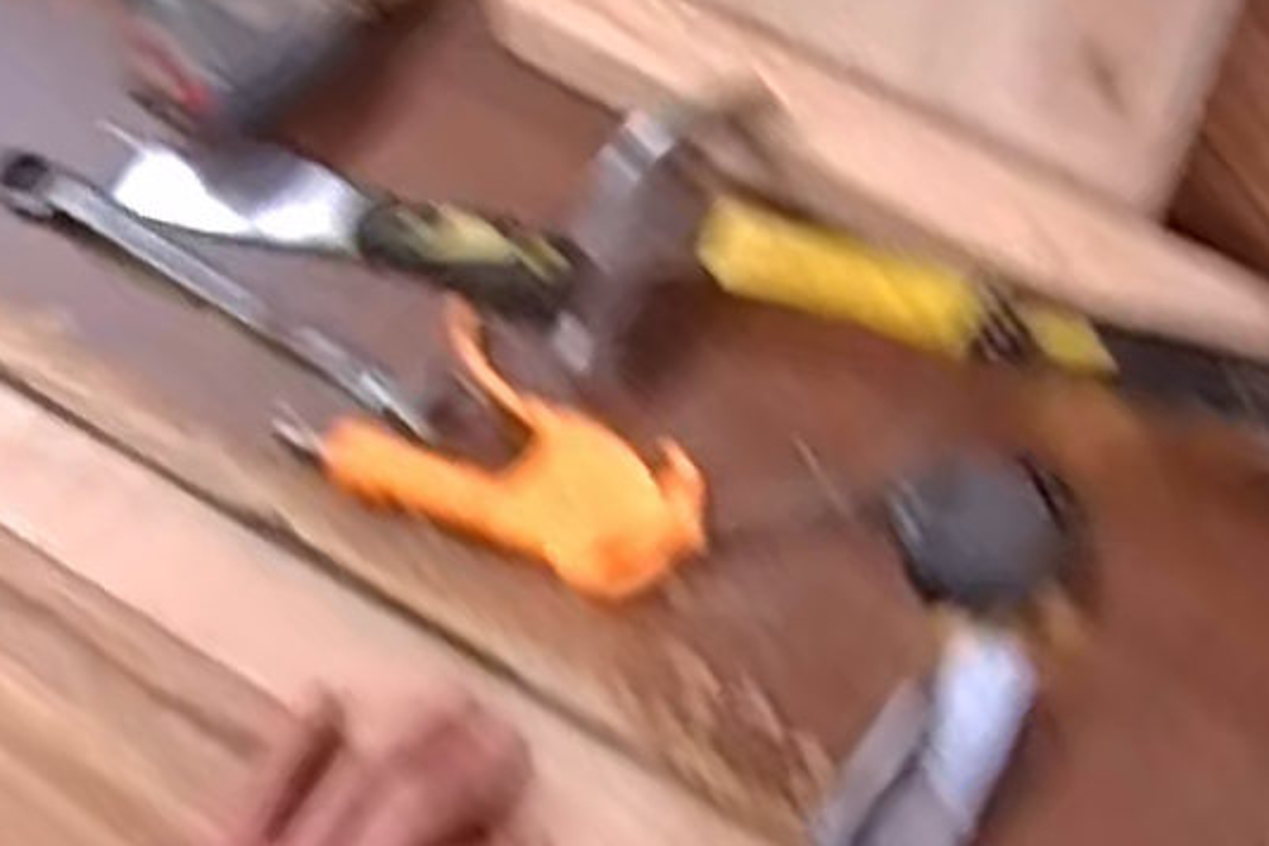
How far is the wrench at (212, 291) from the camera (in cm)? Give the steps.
Opposite edges: (0, 166), (433, 419)
True size across the line of sight ≈ 21.1 cm
Size in the image = √((433 - 0)² + (419 - 166)²) = 501 px
Focal length ≈ 1850 px
Distance = focal length × true size / size in the image = 1850 × 21.1 / 501 = 77.9 cm
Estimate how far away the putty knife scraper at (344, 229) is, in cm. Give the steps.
Opposite edges: (125, 164), (575, 281)
True size across the line of sight ≈ 19.5 cm
Size in the image = √((575 - 125)² + (281 - 164)²) = 465 px
Distance = focal length × true size / size in the image = 1850 × 19.5 / 465 = 77.6 cm
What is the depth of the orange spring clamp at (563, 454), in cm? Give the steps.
Opposite edges: (339, 420), (622, 604)
True size across the line of sight ≈ 12.7 cm
Size in the image = √((622 - 339)² + (604 - 420)²) = 338 px
Distance = focal length × true size / size in the image = 1850 × 12.7 / 338 = 69.5 cm
